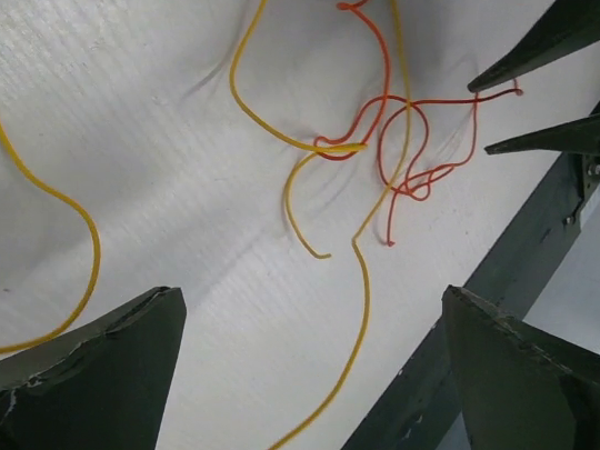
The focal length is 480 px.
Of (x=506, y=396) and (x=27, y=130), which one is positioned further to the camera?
(x=27, y=130)

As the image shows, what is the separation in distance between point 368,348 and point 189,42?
22.0 cm

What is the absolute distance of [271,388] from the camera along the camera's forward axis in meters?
0.27

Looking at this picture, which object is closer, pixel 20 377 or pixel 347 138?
pixel 20 377

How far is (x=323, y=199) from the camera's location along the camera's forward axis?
25.2cm

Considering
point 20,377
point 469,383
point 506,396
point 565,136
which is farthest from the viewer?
point 565,136

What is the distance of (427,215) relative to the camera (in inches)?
12.48

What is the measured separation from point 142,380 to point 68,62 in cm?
10.9

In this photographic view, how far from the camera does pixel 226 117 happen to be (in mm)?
203

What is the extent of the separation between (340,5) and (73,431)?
0.21 meters

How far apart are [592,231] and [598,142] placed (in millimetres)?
417

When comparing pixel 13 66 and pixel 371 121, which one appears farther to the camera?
pixel 371 121

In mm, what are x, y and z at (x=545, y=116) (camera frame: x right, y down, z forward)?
(201, -90, 386)

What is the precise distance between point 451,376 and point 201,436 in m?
0.25

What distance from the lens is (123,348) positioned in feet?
0.34

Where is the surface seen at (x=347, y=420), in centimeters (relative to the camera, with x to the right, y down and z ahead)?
(3.2, 13.5, 32.6)

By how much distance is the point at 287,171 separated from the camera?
0.759 feet

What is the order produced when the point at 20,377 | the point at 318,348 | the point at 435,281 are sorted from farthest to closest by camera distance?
the point at 435,281
the point at 318,348
the point at 20,377

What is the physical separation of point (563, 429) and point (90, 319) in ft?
0.56

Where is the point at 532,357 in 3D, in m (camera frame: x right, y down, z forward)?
(0.043, 0.024, 0.085)

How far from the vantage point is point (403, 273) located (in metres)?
0.32

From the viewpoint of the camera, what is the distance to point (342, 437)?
0.33m

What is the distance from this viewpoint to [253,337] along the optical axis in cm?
24.9
